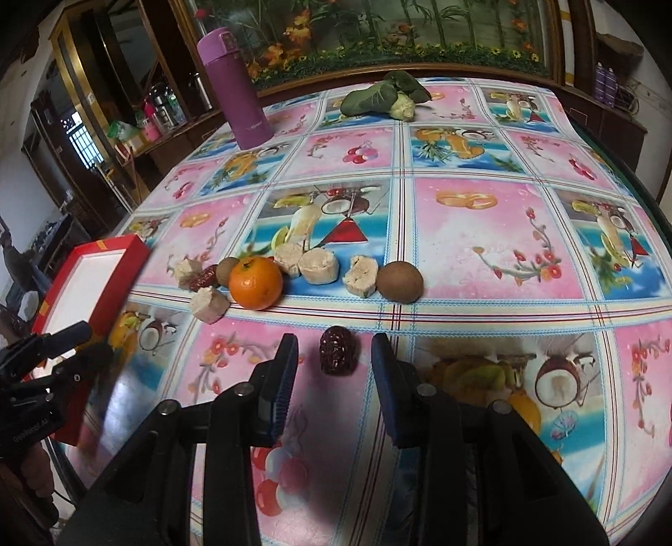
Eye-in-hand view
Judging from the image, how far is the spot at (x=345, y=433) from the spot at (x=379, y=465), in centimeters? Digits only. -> 2.3
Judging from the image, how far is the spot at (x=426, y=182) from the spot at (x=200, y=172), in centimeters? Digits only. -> 36.9
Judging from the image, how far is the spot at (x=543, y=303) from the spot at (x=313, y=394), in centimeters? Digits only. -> 14.5
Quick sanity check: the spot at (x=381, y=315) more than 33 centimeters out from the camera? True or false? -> false
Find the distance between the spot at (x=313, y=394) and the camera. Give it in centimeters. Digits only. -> 12.4
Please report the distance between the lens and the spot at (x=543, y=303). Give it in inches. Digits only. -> 4.6
